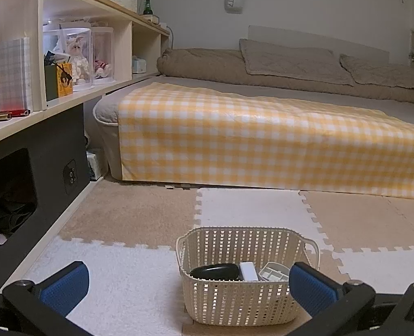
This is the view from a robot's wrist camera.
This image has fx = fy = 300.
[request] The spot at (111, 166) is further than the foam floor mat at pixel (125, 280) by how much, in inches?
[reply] Approx. 14.8 inches.
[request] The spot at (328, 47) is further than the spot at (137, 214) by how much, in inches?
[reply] Approx. 53.6 inches.
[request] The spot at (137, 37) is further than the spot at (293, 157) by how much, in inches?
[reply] Approx. 35.3 inches.
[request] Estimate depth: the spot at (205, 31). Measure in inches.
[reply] Approx. 80.0 inches.
